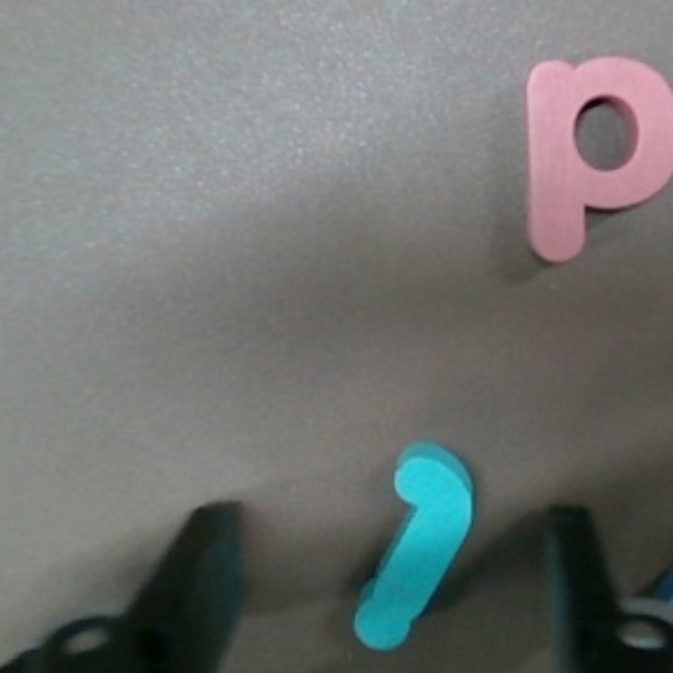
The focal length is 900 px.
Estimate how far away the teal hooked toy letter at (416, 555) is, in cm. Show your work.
True size ≈ 3.5 cm
Opposite edges: (389, 652), (447, 449)
Apparent size = √((447 - 389)² + (652 - 449)²) = 211 px
Depth = focal length × true size / apparent size = 900 × 3.5 / 211 = 14.9 cm
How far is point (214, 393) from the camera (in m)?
0.154
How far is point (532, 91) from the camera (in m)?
0.146
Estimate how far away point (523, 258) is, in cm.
15.3
